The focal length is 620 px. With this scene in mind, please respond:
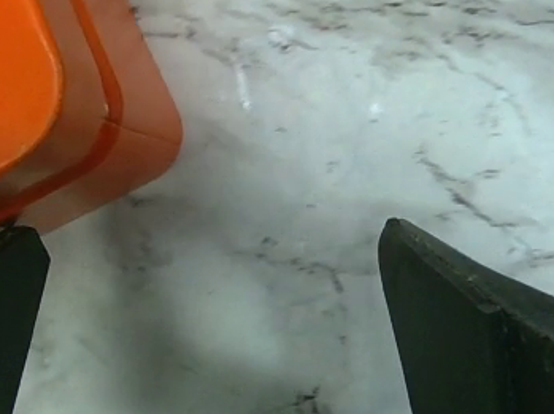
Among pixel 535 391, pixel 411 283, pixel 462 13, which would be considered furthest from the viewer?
pixel 462 13

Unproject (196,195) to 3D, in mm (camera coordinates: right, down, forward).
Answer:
(-23, -3, 172)

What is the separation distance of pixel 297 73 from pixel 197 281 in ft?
0.21

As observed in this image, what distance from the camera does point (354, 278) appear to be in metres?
0.17

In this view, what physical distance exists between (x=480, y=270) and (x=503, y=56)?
0.08m

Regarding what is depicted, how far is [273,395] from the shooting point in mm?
171

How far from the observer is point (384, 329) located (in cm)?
16.7

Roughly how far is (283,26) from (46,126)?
3.63 inches

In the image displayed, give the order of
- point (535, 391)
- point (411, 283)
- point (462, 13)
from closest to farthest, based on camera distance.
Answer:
point (535, 391) → point (411, 283) → point (462, 13)

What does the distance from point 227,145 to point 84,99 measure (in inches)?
2.89

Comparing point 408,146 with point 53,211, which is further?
point 408,146

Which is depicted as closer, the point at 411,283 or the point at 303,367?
the point at 411,283

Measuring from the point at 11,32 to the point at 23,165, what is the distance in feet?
0.07

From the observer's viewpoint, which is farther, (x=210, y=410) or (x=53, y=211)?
(x=210, y=410)

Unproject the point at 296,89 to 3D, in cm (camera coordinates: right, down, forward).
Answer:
(0.5, -3.2, 16.8)

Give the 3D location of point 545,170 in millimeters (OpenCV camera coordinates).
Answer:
(67, -10, 162)

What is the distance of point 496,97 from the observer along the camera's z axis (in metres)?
0.16

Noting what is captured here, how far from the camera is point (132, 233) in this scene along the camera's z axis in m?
0.17

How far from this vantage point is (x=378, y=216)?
0.17 metres

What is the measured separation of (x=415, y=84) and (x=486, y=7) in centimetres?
2.7

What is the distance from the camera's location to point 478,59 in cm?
16.3

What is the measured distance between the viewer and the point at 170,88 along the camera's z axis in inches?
6.77

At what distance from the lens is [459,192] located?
0.539 ft
